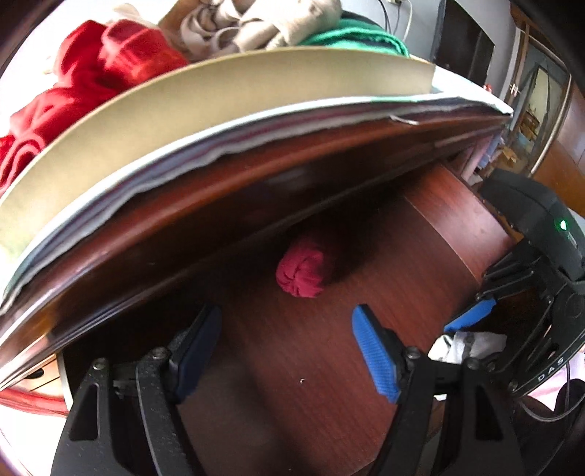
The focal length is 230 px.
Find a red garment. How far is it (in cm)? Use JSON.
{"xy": [305, 268], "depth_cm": 16.2}
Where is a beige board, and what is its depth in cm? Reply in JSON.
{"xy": [200, 96], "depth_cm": 5.9}
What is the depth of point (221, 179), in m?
0.064
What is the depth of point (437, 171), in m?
0.198
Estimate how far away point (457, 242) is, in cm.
21.3
